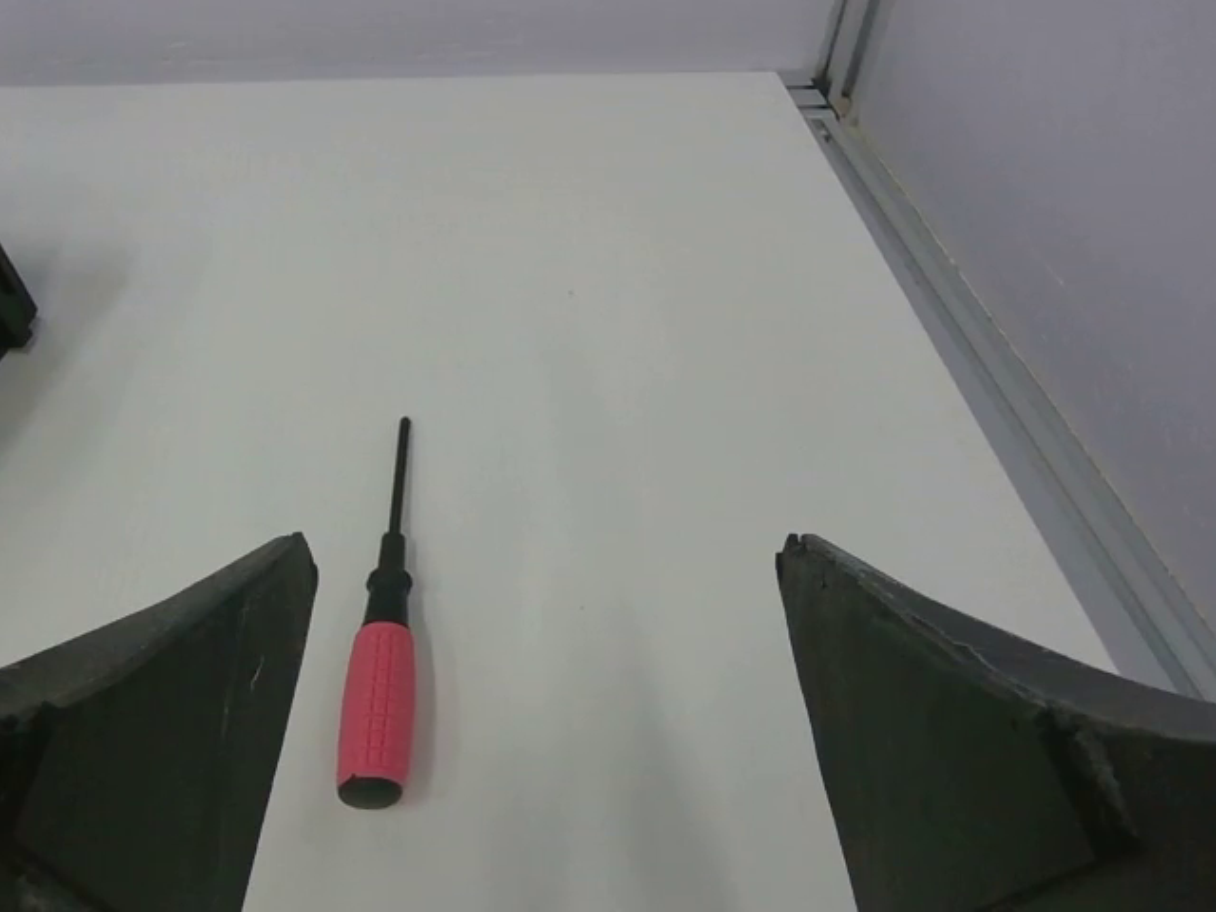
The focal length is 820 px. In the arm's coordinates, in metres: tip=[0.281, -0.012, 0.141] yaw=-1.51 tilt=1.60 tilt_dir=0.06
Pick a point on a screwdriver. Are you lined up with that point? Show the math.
Screwdriver: at (377, 703)
Going straight down, the gripper lands at: (538, 800)
Offset right in the image ≈ -0.049 m
Offset up in the image ≈ 0.020 m
Image right, in the arm's axes = (cos(yaw), sin(yaw)) = (cos(-1.51), sin(-1.51)) = (0.061, -0.998)
Image up, in the arm's axes = (-sin(yaw), cos(yaw)) = (0.998, 0.061)
Move = offset right × image right + offset up × image up = -0.049 × (0.061, -0.998) + 0.020 × (0.998, 0.061) = (0.017, 0.050) m
Goal = tip + move = (0.281, -0.012) + (0.017, 0.050) = (0.298, 0.038) m
Length of the move = √(0.017² + 0.050²) = 0.053 m
Lined up (within 0.02 m)? 0.053 ≥ 0.02, so no
